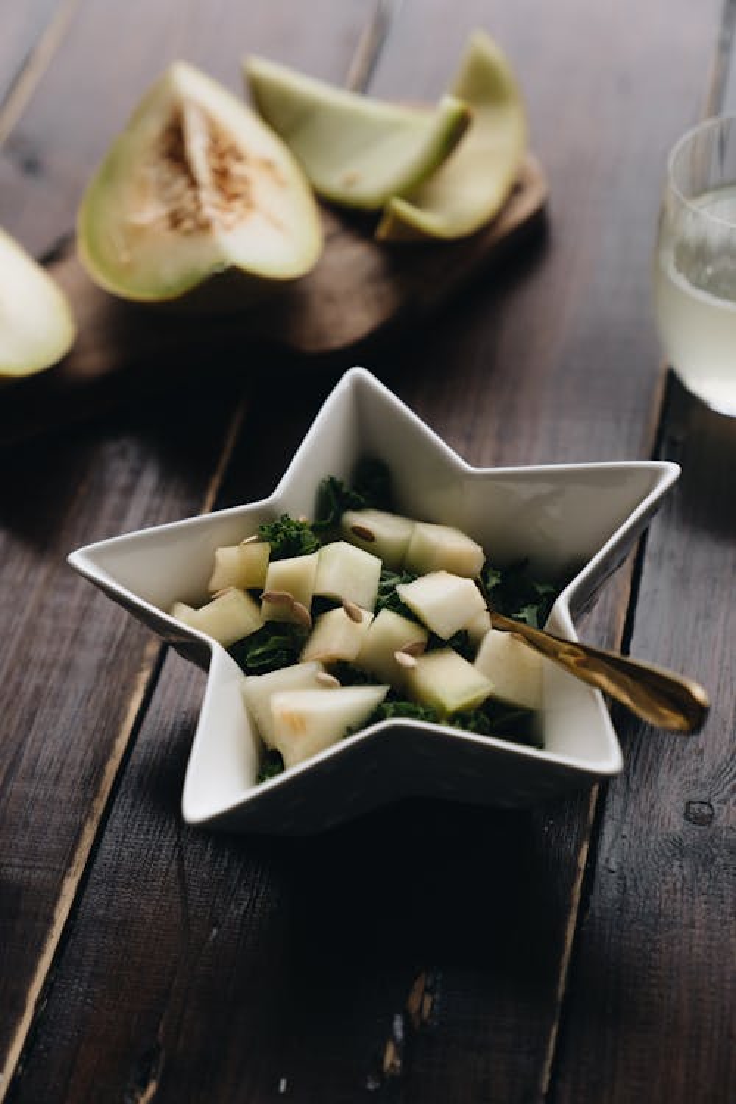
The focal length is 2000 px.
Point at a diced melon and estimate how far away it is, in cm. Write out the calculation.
Position in the image: (318, 717)
Edges: (273, 738), (387, 689)
Span in the image = sqrt((387 - 273)^2 + (738 - 689)^2) = 124 px
Real span: about 3.9 cm
Depth = focal length * real span / span in the image = 2000 * 3.9 / 124 = 62.9 cm
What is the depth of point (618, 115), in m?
0.945
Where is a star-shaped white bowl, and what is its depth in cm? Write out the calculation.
Position in the image: (396, 752)
Edges: (206, 691), (674, 479)
Span in the image = sqrt((674 - 206)^2 + (691 - 479)^2) = 514 px
Real span: about 17.2 cm
Depth = focal length * real span / span in the image = 2000 * 17.2 / 514 = 66.9 cm
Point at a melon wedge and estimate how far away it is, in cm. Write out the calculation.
Position in the image: (196, 197)
Edges: (78, 215), (308, 183)
Span in the image = sqrt((308 - 78)^2 + (215 - 183)^2) = 232 px
Real span: about 9.9 cm
Depth = focal length * real span / span in the image = 2000 * 9.9 / 232 = 85.3 cm
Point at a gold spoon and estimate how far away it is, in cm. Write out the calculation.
Position in the image: (621, 677)
Edges: (489, 610), (704, 716)
Span in the image = sqrt((704 - 489)^2 + (716 - 610)^2) = 240 px
Real span: about 7.5 cm
Depth = focal length * real span / span in the image = 2000 * 7.5 / 240 = 62.5 cm
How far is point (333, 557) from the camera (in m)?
0.668
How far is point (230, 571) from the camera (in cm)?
68.1
